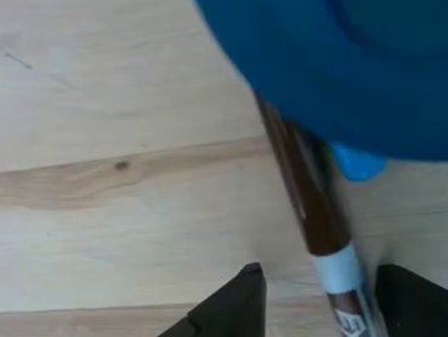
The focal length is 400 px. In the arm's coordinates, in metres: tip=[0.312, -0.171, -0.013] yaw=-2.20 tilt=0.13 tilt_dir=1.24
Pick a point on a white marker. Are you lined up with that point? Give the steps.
White marker: at (349, 333)
Where the gripper would land: (321, 277)
Offset right in the image ≈ 0.008 m
Offset up in the image ≈ -0.011 m
Image right, in the arm's axes = (cos(yaw), sin(yaw)) = (cos(-2.20), sin(-2.20)) = (-0.589, -0.808)
Image up, in the arm's axes = (-sin(yaw), cos(yaw)) = (0.808, -0.589)
Move = offset right · image right + offset up · image up = 0.008 · (-0.589, -0.808) + (-0.011) · (0.808, -0.589) = (-0.014, 0.000) m
New position = tip + move = (0.312, -0.171) + (-0.014, 0.000) = (0.298, -0.171) m
Distance to move = √((-0.014)² + 0.000²) = 0.014 m
Lined up (within 0.02 m)? 0.014 < 0.02, so yes
